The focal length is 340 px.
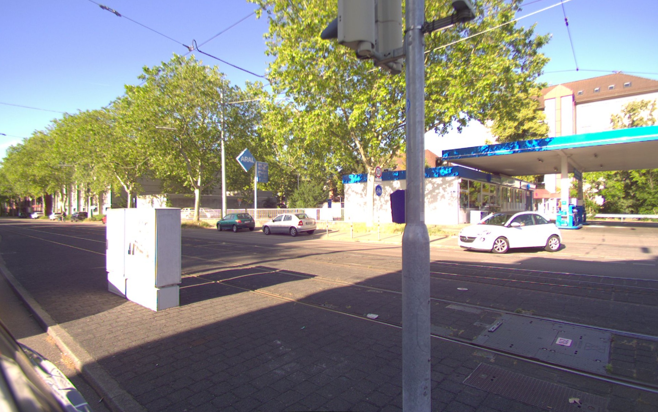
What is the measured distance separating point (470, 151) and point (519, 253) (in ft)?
37.7

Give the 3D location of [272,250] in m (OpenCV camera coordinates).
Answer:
(-1.76, 1.53, 11.72)

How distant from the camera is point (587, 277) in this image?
678cm

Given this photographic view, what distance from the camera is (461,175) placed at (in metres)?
23.0

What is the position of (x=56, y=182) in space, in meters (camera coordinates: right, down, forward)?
(-46.53, -3.83, 59.49)

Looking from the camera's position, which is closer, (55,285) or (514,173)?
(55,285)

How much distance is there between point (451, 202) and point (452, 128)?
4841 millimetres

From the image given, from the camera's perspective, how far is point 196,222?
3193 cm

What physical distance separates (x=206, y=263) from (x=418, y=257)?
5.99m

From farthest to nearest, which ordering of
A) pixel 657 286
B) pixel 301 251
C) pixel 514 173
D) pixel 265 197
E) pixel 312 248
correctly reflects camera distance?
pixel 265 197, pixel 514 173, pixel 312 248, pixel 301 251, pixel 657 286

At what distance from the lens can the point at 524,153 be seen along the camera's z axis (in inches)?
831

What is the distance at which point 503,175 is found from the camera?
31268mm

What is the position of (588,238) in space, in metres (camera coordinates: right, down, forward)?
(12.05, 1.47, 15.58)

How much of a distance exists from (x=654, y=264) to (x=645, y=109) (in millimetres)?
46702

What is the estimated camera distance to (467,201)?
82.4ft

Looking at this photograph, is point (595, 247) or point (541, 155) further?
point (541, 155)

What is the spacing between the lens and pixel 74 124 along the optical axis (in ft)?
158

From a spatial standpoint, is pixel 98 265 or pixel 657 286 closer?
pixel 657 286

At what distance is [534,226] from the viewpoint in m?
12.2

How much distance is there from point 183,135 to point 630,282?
98.2 ft

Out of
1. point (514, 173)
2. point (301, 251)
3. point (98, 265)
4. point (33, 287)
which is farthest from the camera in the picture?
point (514, 173)

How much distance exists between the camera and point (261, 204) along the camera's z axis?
56879 mm

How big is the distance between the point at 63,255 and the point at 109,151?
3200 cm
